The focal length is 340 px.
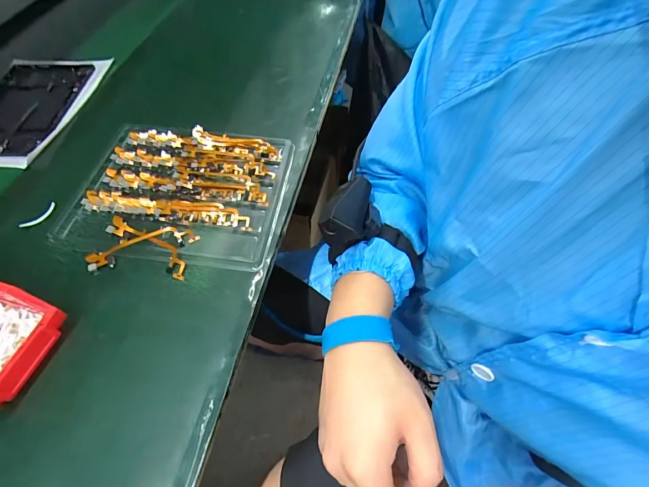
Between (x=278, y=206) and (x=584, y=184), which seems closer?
(x=584, y=184)

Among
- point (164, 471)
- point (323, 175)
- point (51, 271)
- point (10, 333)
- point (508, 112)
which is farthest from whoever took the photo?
point (323, 175)

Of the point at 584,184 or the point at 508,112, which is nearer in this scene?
the point at 584,184

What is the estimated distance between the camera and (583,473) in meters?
0.24

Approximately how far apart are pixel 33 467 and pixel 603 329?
17.75 inches

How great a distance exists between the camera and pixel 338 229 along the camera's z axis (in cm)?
28.4

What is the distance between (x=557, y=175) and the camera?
7.86 inches

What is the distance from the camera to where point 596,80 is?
18.0 cm

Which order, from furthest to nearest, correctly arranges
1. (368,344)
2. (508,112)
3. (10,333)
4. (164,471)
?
(10,333) > (164,471) > (368,344) > (508,112)

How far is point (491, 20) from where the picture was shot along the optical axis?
210 mm

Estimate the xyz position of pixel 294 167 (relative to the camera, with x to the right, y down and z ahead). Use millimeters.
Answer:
(-45, -111, 502)

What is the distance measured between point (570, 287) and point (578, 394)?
0.268ft

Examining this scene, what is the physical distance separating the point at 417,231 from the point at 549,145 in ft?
0.49

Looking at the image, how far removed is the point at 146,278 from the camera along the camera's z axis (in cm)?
40.2

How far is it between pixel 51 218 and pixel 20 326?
0.16 metres

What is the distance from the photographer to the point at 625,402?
21.3cm

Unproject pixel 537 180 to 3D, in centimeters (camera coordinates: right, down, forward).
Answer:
(12.7, -3.7, 20.8)

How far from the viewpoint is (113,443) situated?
30.8 centimetres

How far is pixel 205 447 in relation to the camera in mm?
314

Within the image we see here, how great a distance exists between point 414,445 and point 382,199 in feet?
0.66

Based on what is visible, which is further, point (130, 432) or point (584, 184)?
point (130, 432)

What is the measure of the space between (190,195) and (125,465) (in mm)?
306

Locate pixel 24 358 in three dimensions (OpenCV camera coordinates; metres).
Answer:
(-0.289, 0.110, 0.327)
